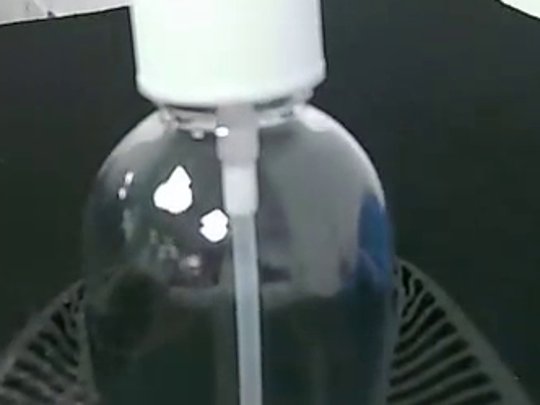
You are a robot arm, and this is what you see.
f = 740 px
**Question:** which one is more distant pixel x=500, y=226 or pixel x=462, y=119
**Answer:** pixel x=462, y=119

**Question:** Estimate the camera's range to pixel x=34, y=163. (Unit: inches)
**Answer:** about 9.2 in

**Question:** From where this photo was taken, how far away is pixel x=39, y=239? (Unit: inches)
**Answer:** about 8.2 in

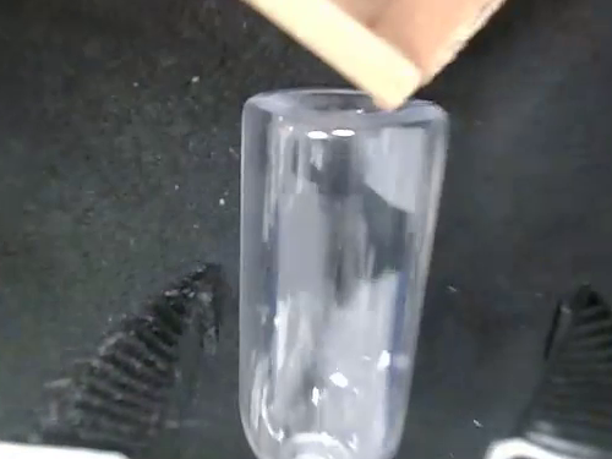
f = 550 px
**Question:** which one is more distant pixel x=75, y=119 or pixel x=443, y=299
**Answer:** pixel x=443, y=299

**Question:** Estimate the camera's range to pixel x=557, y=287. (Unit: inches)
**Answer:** about 6.3 in

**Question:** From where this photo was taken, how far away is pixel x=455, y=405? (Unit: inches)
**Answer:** about 6.9 in

